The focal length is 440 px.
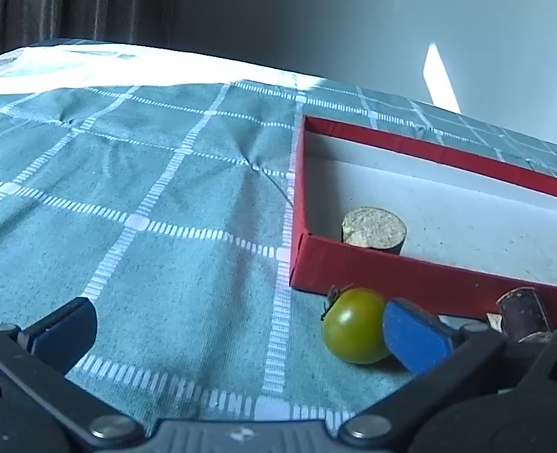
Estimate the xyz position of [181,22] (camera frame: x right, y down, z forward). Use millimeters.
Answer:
(-286, -616, 1199)

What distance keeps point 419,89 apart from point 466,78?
0.14 meters

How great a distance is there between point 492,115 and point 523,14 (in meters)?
0.29

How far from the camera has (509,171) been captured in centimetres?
37.5

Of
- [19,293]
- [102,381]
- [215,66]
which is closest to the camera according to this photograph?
[102,381]

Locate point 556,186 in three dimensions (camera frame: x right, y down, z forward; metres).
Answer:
(0.284, -0.036, 0.379)

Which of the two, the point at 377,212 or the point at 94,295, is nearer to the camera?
the point at 94,295

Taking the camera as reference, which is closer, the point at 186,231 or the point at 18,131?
the point at 186,231

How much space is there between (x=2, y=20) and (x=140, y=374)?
0.84m

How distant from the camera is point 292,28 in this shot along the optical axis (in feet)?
3.69

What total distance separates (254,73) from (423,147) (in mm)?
296

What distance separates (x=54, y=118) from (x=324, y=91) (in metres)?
0.37

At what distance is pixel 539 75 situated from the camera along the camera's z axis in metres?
0.96

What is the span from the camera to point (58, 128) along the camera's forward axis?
314 mm

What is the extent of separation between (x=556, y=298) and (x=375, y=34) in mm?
1022

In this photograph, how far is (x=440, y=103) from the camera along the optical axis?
3.584ft

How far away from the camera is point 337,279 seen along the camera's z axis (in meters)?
0.21

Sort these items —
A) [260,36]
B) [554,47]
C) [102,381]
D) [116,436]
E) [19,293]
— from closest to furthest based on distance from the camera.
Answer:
[116,436] < [102,381] < [19,293] < [554,47] < [260,36]

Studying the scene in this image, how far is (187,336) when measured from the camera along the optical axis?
0.18 metres

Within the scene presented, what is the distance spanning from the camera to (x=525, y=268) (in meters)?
0.28

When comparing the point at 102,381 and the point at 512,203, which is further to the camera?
the point at 512,203

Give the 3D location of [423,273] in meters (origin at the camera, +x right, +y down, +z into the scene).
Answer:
(0.072, 0.024, 0.207)

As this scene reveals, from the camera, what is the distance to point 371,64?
3.637 ft
